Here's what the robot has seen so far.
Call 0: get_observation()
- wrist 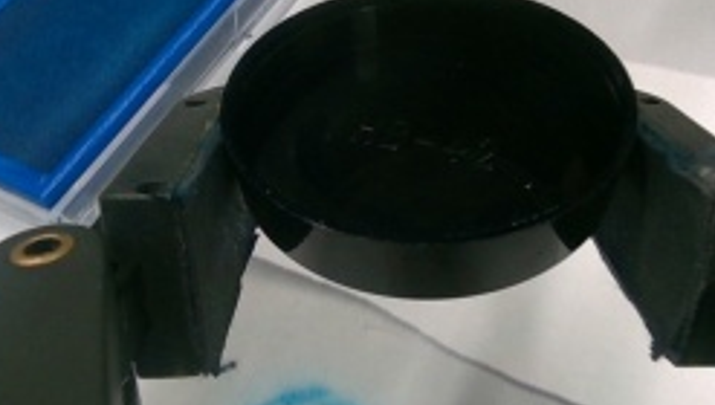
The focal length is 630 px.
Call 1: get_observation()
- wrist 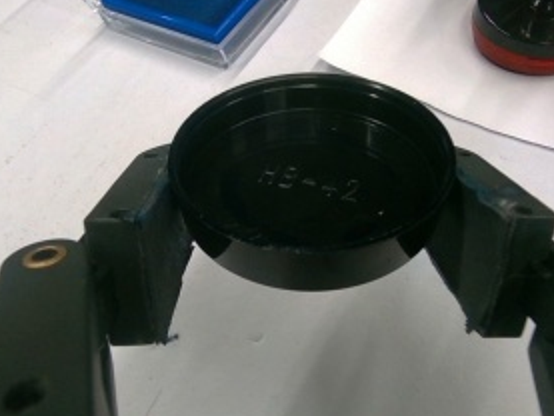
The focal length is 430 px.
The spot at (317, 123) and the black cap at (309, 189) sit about 1.6 cm from each other.
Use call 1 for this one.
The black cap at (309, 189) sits 8.7 cm from the camera.
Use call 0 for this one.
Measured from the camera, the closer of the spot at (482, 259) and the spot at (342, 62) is the spot at (482, 259).
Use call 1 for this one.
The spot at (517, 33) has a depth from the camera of 15.9 cm.
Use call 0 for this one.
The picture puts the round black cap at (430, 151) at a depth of 9.9 cm.
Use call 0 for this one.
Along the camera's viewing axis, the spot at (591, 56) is 9.1 cm out.
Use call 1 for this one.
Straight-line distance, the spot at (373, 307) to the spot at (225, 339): 5.0 cm.
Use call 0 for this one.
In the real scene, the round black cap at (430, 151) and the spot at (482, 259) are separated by 3.1 cm, point to point.
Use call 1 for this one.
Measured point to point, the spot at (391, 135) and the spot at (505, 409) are 8.8 cm apart.
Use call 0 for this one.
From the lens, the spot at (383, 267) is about 7.5 cm away.
